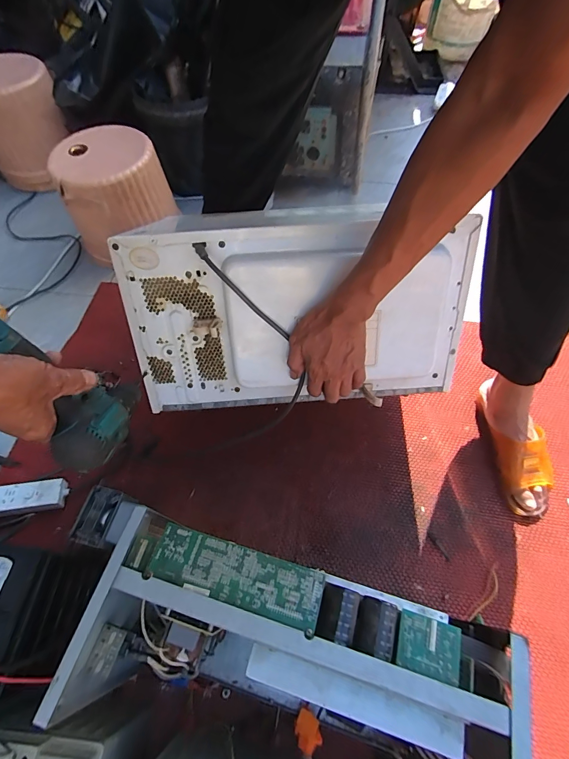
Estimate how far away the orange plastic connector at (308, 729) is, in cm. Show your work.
Edge pixels: (302, 707), (311, 758)
Actual size ~ 7.7 cm
Size in pixels = sqrt((311 - 302)**2 + (758 - 707)**2) = 52 px
Focal length ~ 360 px
Depth = focal length * actual size / size in pixels = 360 * 7.7 / 52 = 53.3 cm
